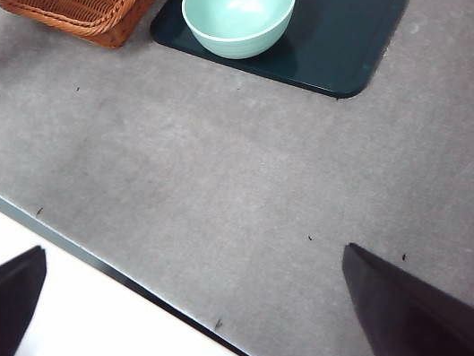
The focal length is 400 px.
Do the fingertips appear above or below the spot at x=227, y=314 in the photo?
above

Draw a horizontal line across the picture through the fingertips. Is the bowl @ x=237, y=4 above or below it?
above

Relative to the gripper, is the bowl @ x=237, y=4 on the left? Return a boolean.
false

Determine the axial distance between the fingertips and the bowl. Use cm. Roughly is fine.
40

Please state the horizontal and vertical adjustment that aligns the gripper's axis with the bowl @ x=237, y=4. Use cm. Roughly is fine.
5 right, 7 up

